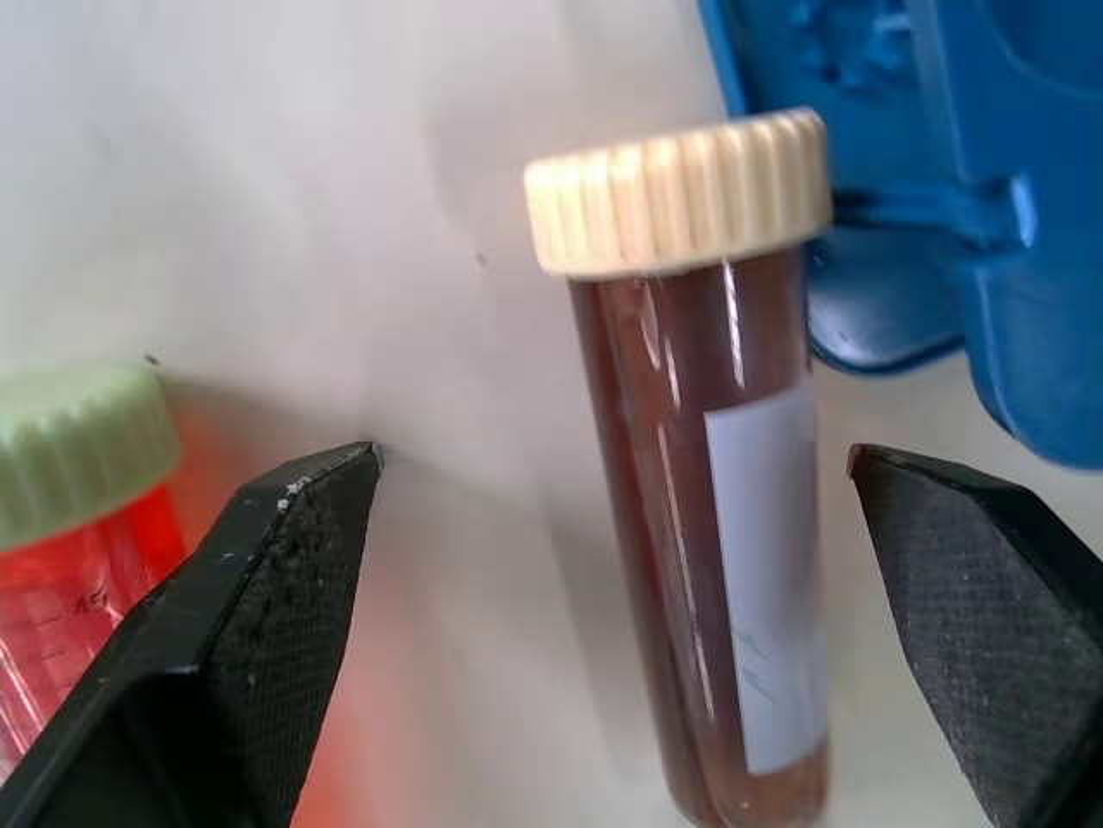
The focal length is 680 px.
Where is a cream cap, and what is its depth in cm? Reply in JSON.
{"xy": [741, 188], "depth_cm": 7.0}
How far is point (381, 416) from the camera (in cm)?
10.1
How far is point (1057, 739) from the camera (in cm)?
6.0
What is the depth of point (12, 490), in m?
0.08
